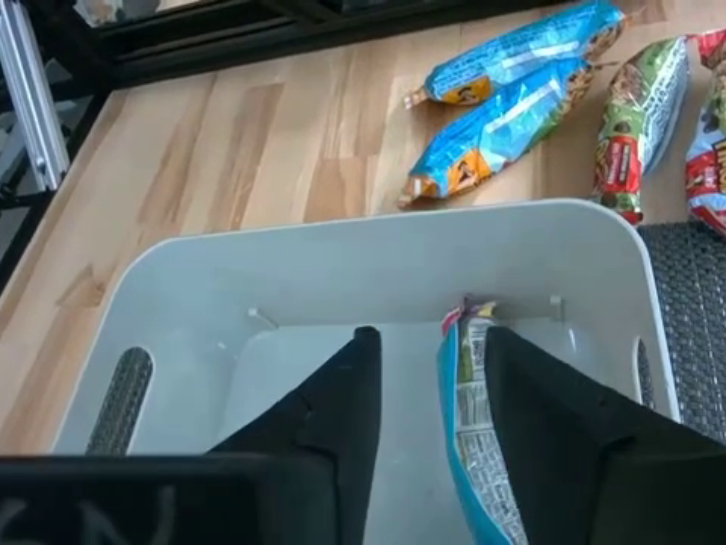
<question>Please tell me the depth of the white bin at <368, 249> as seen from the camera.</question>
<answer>18.9 centimetres</answer>
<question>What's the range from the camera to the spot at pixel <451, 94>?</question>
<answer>28.1 centimetres</answer>
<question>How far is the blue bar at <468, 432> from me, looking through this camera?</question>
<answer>18.2 centimetres</answer>
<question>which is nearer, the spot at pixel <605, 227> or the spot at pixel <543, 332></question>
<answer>the spot at pixel <605, 227></answer>
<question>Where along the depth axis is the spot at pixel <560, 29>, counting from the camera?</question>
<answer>26.6 centimetres</answer>
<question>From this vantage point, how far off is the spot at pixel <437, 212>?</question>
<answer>16.6 centimetres</answer>
